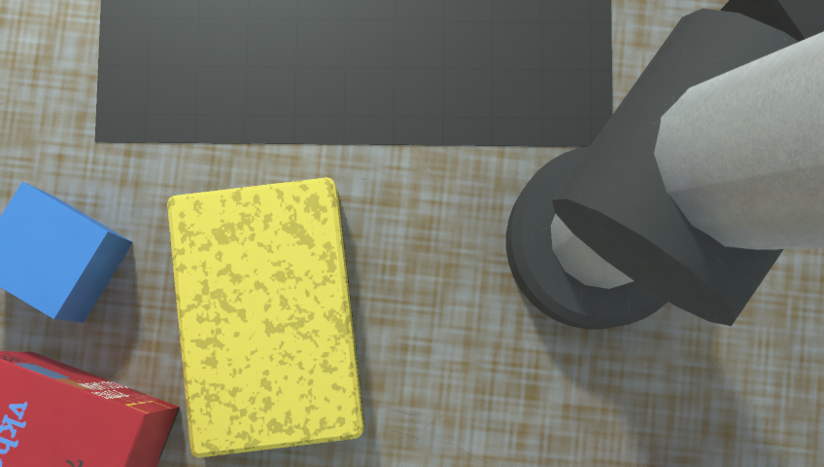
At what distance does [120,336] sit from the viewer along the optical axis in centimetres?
50.2

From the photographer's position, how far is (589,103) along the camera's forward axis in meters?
0.515

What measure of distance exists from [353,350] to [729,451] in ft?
0.584

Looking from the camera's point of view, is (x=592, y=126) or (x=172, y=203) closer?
(x=172, y=203)

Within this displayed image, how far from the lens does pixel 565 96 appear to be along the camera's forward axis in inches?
20.28

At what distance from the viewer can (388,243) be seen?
0.508m

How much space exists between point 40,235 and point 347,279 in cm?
13.4

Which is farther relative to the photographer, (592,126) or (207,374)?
(592,126)

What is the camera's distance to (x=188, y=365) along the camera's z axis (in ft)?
1.550

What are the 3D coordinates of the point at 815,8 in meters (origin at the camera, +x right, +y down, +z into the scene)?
(0.169, -0.094, 0.458)

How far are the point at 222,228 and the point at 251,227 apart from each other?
1.3 centimetres

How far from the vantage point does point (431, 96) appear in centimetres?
51.5

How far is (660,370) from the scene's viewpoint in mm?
501

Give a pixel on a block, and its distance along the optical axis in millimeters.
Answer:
[55,254], 463 millimeters

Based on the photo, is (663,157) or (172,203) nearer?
(663,157)

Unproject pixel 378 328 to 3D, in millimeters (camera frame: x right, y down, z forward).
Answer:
(-15, 44, 503)

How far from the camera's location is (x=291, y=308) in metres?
0.475

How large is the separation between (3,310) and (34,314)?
0.014 meters
